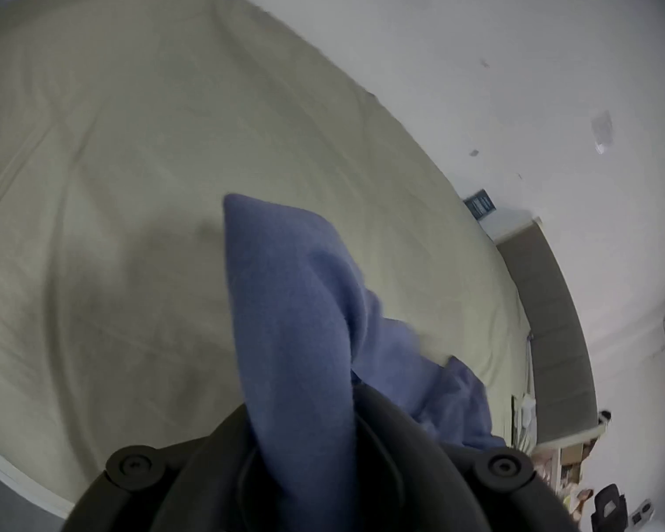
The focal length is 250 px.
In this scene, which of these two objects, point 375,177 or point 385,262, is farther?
point 375,177

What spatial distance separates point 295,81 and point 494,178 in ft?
3.84

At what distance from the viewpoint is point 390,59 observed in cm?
74.9

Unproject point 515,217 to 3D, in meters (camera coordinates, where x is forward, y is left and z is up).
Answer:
(1.232, -1.114, 0.282)

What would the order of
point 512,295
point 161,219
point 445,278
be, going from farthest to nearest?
point 512,295
point 445,278
point 161,219

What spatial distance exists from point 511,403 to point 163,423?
901mm

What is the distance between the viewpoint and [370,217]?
347 mm

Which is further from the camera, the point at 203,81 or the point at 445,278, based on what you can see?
the point at 445,278

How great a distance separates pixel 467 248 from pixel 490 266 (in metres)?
0.32

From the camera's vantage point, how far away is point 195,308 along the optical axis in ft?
0.49

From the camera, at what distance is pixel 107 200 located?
122mm

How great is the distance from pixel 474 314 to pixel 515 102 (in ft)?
3.21

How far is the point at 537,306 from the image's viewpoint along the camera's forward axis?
927mm

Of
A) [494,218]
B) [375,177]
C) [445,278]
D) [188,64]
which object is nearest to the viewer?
[188,64]

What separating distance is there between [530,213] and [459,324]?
1.27 metres

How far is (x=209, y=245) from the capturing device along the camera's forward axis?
17.1cm

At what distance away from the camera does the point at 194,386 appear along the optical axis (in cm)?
12.9

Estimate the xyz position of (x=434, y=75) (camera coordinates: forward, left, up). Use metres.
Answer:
(0.766, -0.426, 0.768)

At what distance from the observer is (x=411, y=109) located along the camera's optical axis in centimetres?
90.6

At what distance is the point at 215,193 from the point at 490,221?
5.042 feet

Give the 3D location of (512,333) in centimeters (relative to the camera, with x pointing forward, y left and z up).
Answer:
(82.4, -73.4, -27.7)

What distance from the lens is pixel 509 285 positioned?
3.403 feet

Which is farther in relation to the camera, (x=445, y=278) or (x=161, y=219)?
(x=445, y=278)
